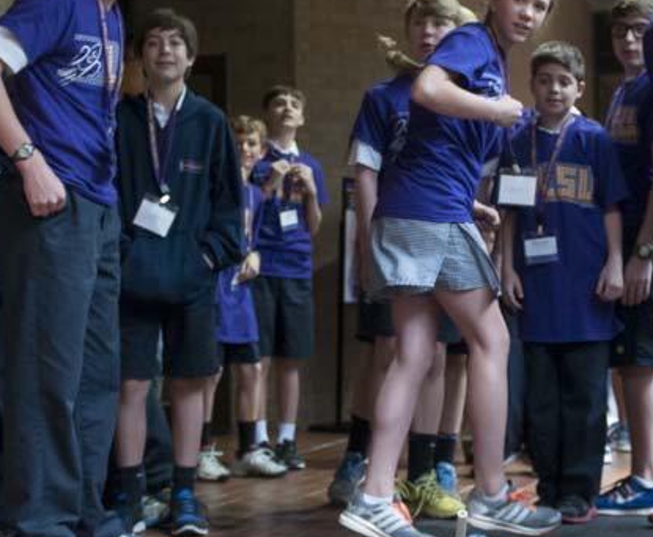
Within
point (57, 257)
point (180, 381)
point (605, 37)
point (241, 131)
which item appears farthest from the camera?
point (605, 37)

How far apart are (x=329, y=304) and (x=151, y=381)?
4.08m

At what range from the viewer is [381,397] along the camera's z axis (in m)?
3.57

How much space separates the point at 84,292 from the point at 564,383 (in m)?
1.71

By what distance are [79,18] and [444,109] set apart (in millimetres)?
983

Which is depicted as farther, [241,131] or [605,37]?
[605,37]

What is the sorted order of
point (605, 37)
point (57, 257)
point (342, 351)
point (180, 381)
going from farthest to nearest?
point (605, 37) → point (342, 351) → point (180, 381) → point (57, 257)

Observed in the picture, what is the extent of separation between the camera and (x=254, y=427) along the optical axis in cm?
576

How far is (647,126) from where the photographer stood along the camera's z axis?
164 inches

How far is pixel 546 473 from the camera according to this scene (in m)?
4.21

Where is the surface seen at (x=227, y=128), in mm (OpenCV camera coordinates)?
(-325, -459, 4145)

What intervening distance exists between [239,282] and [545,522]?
8.18 ft

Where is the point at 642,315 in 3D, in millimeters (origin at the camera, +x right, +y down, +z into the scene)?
(1061, 159, 4237)

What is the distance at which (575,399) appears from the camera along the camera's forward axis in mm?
4126

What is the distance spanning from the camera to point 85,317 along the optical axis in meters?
3.29

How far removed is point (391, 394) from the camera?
356 cm

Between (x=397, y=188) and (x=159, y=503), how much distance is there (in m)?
1.41

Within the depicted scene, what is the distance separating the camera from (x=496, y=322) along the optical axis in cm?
357

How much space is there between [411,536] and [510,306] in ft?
3.46

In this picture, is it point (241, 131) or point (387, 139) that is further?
point (241, 131)

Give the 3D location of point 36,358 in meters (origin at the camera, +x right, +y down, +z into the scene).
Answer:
(-0.73, 0.22, 3.21)

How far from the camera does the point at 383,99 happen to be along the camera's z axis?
13.9ft
